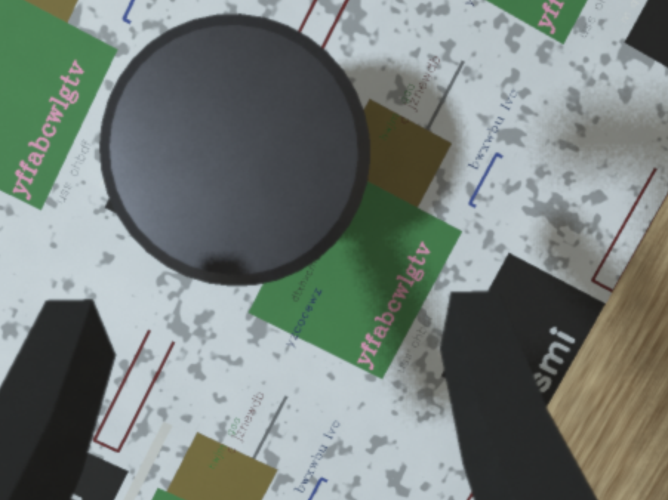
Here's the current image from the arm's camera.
Prompt: Quick one: depth of pixel 443,24 (mm)?
Response: ~269 millimeters

Prompt: Which is nearer in depth, pixel 19,70 or the can at 234,150?
Response: the can at 234,150

Prompt: In this image, is pixel 373,212 over 120 millimeters away from the camera?
Response: yes

Prompt: Depth of pixel 422,30 from the viewer (mm)?
Response: ~268 millimeters

Prompt: How far is pixel 373,212 from pixel 556,145 (mm)?
Response: ~89 millimeters

Prompt: What distance is pixel 565,19 from the camera at (mm)?
Response: ~272 millimeters

